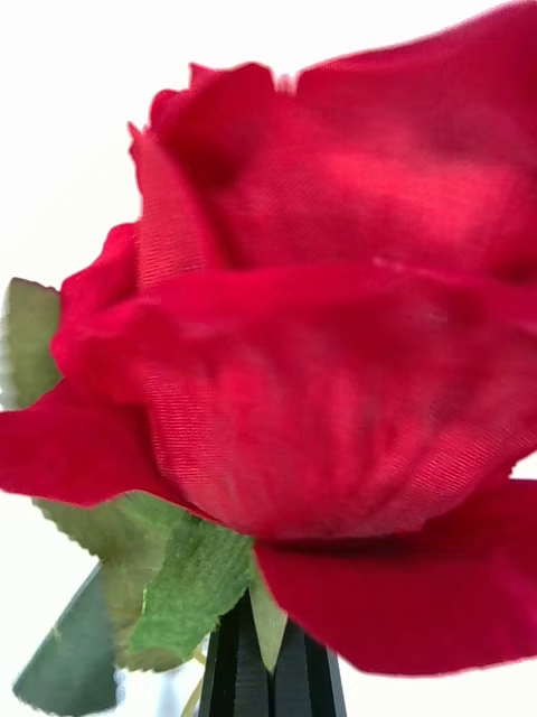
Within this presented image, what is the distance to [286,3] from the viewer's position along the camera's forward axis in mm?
100

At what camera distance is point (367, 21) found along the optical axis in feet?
0.331

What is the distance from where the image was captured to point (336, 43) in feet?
0.332

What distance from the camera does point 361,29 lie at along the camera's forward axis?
101mm
